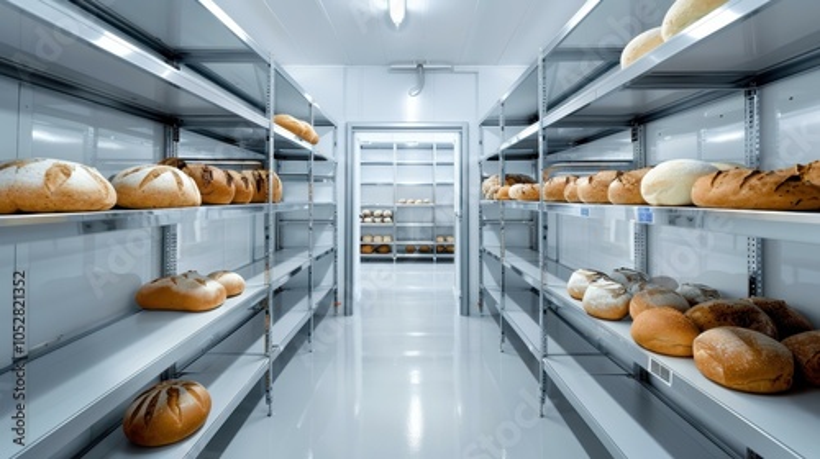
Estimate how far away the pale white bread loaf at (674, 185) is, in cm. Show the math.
Edge pixels: (648, 171), (717, 170)
True span ≈ 20.4 cm
Apparent span = √((717 − 648)² + (171 − 170)²) = 69 px
Focal length ≈ 440 px
Distance from the camera = focal length × true span / apparent span = 440 × 20.4 / 69 = 130.1 cm
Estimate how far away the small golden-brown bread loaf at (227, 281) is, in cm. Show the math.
Edge pixels: (216, 271), (239, 295)
True span ≈ 16.6 cm
Apparent span = √((239 − 216)² + (295 − 271)²) = 33 px
Distance from the camera = focal length × true span / apparent span = 440 × 16.6 / 33 = 221.3 cm
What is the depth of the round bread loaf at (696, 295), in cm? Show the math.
Edge pixels: (676, 289), (720, 297)
True span ≈ 17.0 cm
Apparent span = √((720 − 676)² + (297 − 289)²) = 45 px
Distance from the camera = focal length × true span / apparent span = 440 × 17.0 / 45 = 166.2 cm
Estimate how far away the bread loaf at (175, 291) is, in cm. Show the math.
Edge pixels: (135, 292), (226, 291)
True span ≈ 39.0 cm
Apparent span = √((226 − 135)² + (292 − 291)²) = 91 px
Distance from the camera = focal length × true span / apparent span = 440 × 39.0 / 91 = 188.6 cm
